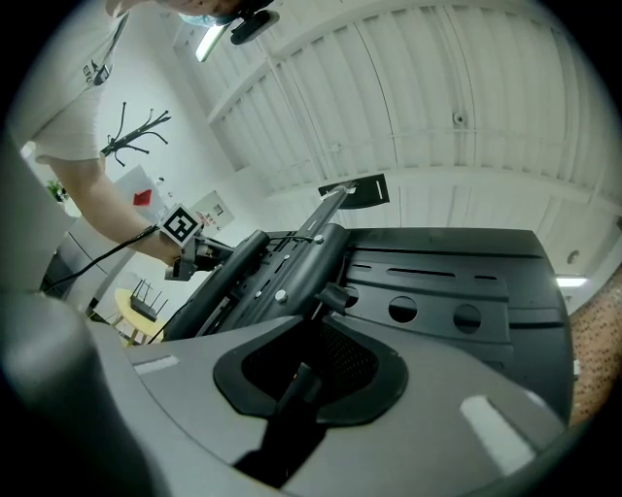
1. Which object lies further away from the lens, the surface at x=187, y=327 or the surface at x=256, y=218?
surface at x=256, y=218
2. depth of the surface at x=324, y=182
Answer in feet. Number only.
5.5
3. What's the as-the-crow-flies distance from the surface at x=377, y=217 to the surface at x=256, y=218, in feet? Number only.
5.8
4. I'm trying to tell which is farther from the camera, the surface at x=273, y=229 or the surface at x=188, y=166.
surface at x=273, y=229
5. Seen from the camera, which is farther off, the surface at x=377, y=217 or the surface at x=285, y=216?
surface at x=285, y=216
